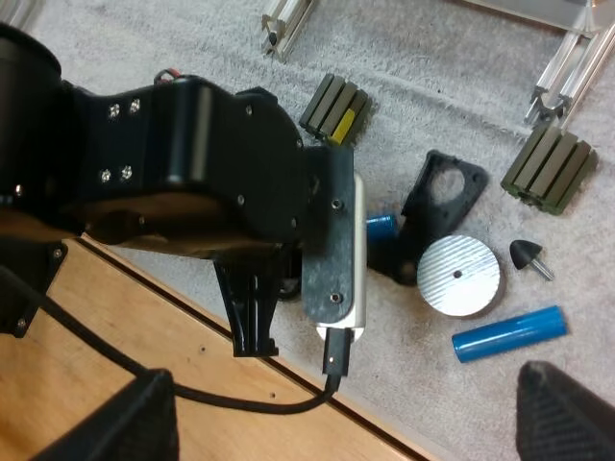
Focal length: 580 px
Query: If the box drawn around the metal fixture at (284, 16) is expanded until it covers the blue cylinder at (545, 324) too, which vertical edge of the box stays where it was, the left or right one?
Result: left
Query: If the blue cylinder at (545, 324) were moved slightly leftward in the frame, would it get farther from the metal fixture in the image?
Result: no
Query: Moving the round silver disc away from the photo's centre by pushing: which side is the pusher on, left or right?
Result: left
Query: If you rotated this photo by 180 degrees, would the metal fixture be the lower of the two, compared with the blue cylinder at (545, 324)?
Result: yes
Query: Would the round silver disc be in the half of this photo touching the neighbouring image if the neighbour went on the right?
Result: yes
